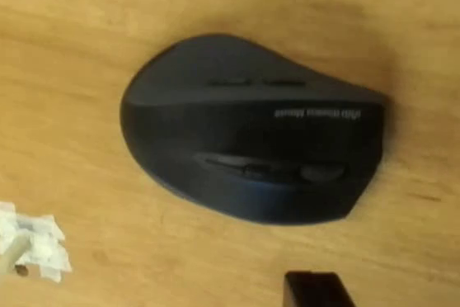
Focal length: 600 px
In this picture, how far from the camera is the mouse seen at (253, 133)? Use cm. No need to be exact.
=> 21
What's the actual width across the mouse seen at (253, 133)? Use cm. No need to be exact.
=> 6
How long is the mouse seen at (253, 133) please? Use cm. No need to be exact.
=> 10
